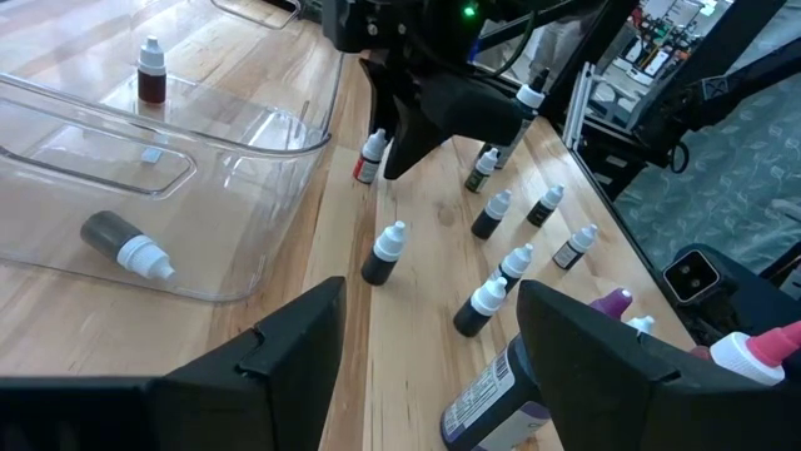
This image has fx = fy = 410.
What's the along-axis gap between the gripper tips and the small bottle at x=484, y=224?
9.4 inches.
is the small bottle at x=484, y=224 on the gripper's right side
Yes.
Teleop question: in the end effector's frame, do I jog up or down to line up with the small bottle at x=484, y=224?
Down.
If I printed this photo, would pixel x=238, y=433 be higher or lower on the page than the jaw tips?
Lower.
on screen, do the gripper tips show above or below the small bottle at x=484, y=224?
Below.
